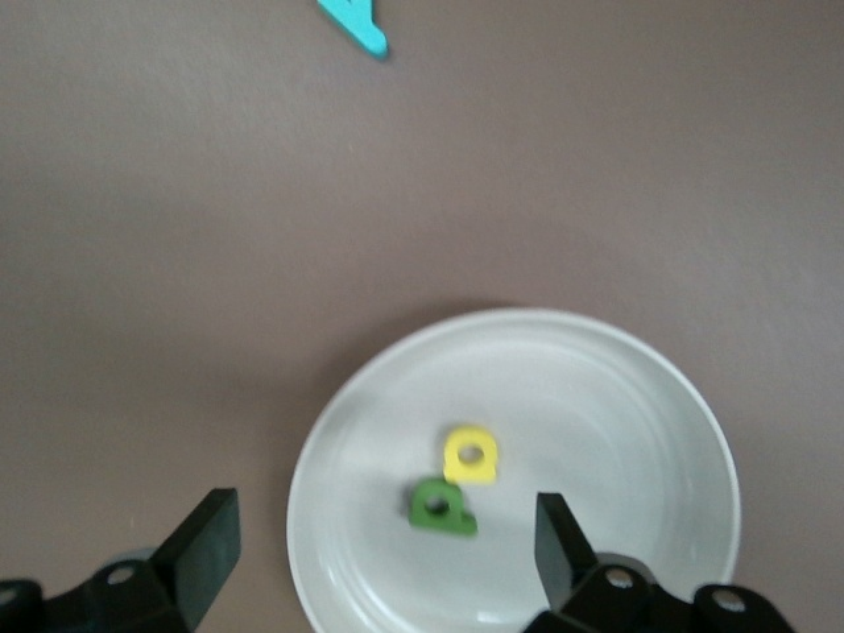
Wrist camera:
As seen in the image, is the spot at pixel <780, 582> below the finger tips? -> yes
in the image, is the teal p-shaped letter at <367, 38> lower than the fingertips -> no
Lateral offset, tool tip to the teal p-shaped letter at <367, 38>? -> 1.2 centimetres to the left
